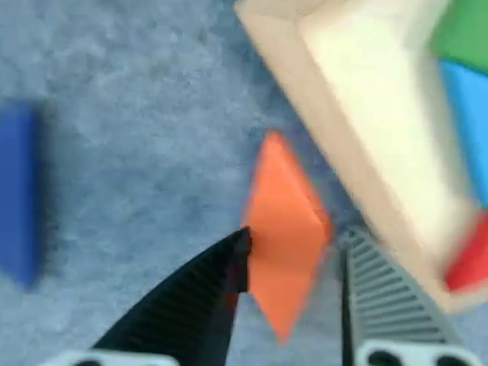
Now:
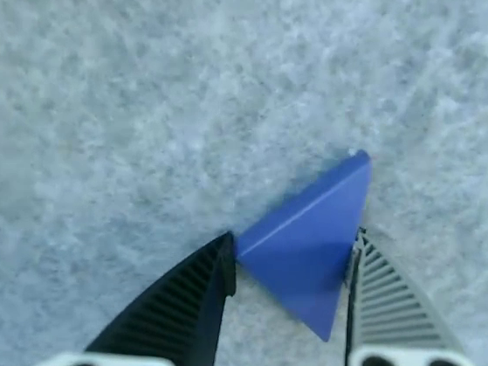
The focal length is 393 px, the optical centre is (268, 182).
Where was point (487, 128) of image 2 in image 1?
[163, 87]
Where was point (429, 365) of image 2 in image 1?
on the gripper
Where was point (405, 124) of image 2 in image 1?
[62, 66]
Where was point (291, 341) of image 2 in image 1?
[12, 293]
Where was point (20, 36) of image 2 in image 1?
out of view
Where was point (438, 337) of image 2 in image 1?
on the gripper
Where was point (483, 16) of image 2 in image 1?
out of view
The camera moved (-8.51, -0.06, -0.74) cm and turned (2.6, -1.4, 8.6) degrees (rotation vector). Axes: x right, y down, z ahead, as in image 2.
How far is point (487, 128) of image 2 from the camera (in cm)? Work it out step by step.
Same point in image 1: (163, 87)
Lens distortion: small
Corrected for the turn = (163, 87) rotated by (-2.6, 1.4, -8.6) degrees = (163, 122)
Shift in x = 163 - 487 = -324 px
Pixels from centre = 163 - 268 = -105 px
Depth = (focal length * move right - pixels from centre * move ahead) / shift = (393 * (-8.51) - (-105) * (-0.74)) / (-324) = (-3344.43 - 77.7) / (-324) = -3422.13 / (-324) = 10.6 cm
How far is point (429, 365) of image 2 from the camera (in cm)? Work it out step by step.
Same point in image 1: it moves with the camera, so can't triangulate
Estimated depth ~ 7.4 cm
